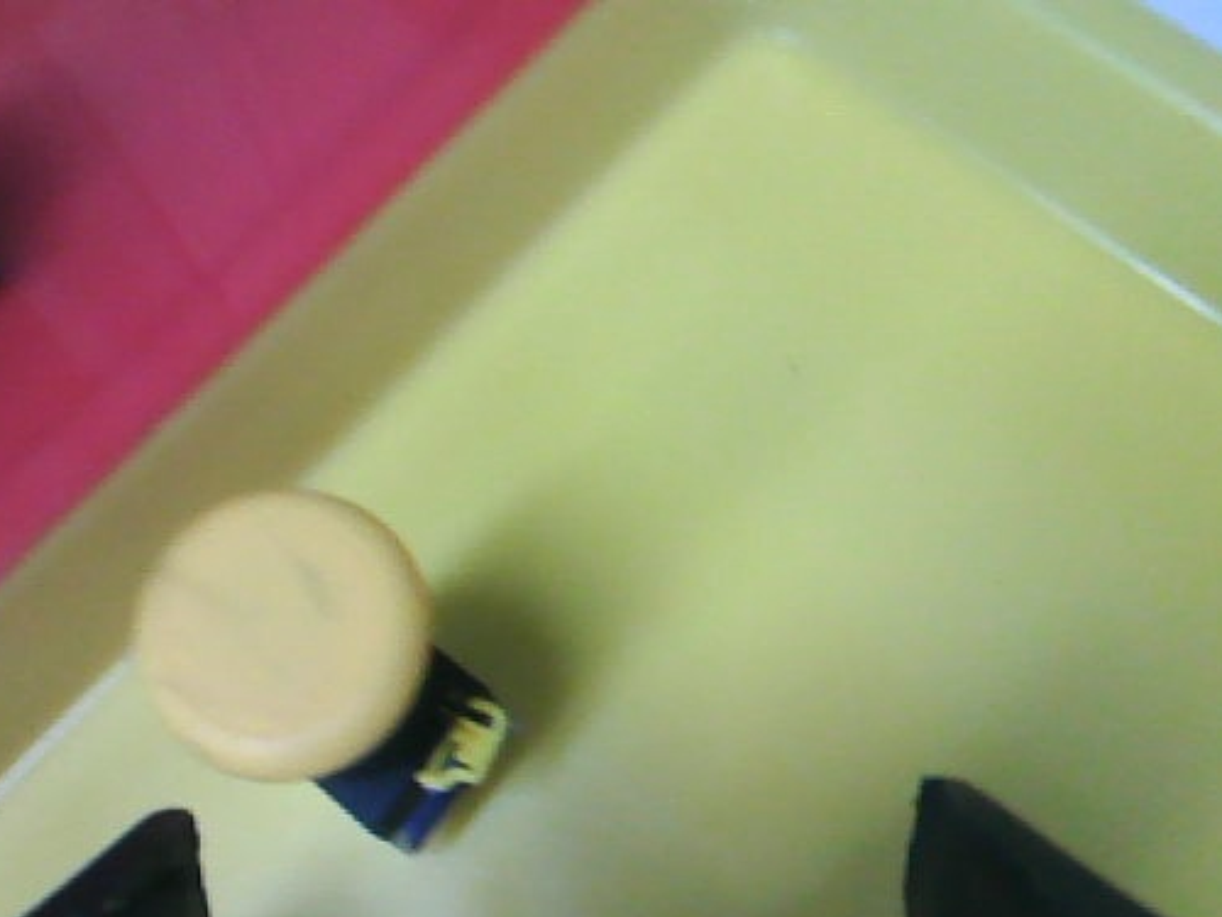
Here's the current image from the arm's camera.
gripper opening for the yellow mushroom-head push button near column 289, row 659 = 3.4 cm
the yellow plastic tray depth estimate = 23.5 cm
